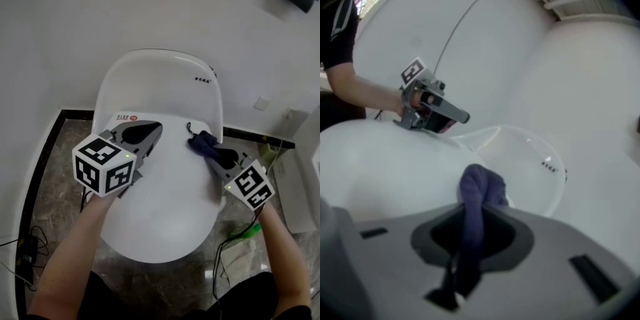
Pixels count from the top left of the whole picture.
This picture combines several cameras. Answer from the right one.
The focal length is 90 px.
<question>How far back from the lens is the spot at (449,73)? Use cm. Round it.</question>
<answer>54cm</answer>
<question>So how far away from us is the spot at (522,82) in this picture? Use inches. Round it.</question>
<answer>29in</answer>
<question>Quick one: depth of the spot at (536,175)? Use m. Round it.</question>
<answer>0.24m</answer>
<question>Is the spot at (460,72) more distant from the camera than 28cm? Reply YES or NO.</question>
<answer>YES</answer>
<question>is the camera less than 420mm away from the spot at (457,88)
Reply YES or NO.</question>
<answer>NO</answer>
